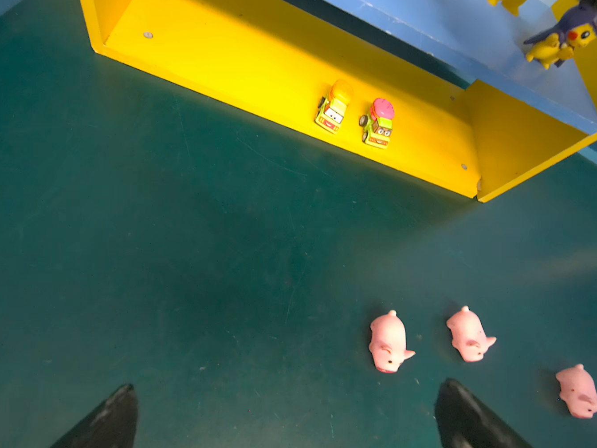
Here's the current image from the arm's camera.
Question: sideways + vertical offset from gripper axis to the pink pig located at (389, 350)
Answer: right 8.8 cm and down 12.4 cm

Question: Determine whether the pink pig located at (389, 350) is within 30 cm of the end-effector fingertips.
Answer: yes

